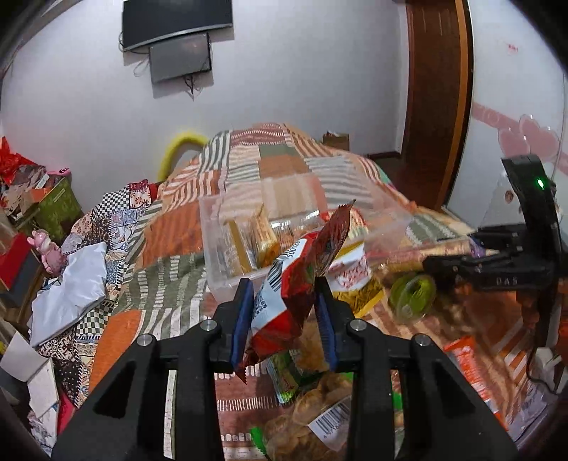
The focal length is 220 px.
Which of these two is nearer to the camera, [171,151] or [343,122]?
[171,151]

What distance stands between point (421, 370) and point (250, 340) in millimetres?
72

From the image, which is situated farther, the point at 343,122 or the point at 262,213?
the point at 343,122

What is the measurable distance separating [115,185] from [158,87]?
2.545ft

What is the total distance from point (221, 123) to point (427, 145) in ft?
6.314

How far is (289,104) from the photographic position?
148.0cm

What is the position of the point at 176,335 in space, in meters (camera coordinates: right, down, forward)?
(-0.130, 0.128, 0.216)

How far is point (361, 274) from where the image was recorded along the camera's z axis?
0.218 meters

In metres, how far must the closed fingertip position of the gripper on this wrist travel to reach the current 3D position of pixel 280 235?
0.173

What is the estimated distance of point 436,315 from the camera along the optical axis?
193mm

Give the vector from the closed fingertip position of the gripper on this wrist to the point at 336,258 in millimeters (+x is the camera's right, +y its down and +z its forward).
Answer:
(54, -4, 91)

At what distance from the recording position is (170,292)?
276mm

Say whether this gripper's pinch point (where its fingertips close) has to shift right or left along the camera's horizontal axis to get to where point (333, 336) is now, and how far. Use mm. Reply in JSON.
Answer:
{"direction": "right", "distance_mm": 18}

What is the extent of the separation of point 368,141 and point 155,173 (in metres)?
1.957

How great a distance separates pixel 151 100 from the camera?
105.4 cm

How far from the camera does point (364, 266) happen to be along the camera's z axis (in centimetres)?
21.7

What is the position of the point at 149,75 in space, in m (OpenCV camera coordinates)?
(-0.882, -0.999, 0.943)

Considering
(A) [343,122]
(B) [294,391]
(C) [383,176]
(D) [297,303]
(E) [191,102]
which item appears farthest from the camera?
(A) [343,122]

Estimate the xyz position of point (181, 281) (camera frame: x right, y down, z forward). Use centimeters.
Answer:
(-15.4, 7.9, 29.3)

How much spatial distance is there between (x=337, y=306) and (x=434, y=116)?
2297 millimetres

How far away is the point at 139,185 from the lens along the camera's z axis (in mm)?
819

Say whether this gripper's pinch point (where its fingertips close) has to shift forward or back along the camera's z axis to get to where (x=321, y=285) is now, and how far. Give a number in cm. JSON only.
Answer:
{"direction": "back", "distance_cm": 2.5}

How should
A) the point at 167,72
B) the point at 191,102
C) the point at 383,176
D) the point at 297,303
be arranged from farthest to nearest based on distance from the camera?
the point at 191,102 > the point at 167,72 > the point at 383,176 > the point at 297,303

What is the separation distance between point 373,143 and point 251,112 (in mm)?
1308

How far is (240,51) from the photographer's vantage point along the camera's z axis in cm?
109.9

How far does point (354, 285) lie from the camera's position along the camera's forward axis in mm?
218
